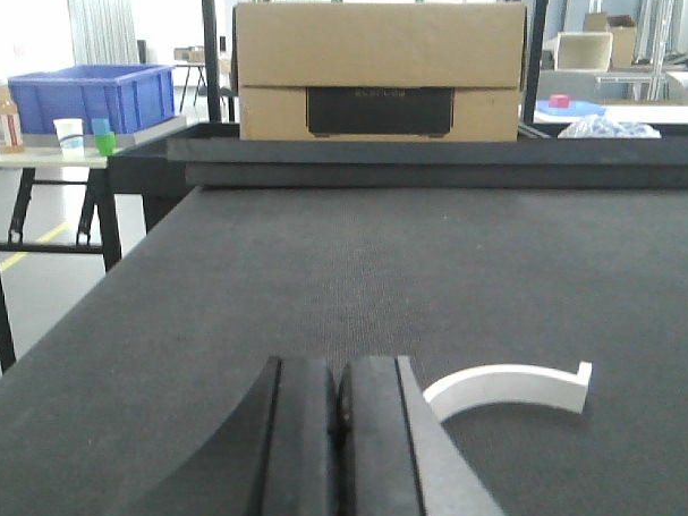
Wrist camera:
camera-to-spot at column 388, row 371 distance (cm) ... 10.7
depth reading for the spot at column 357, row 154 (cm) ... 90.0
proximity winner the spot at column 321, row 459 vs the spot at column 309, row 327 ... spot at column 321, row 459
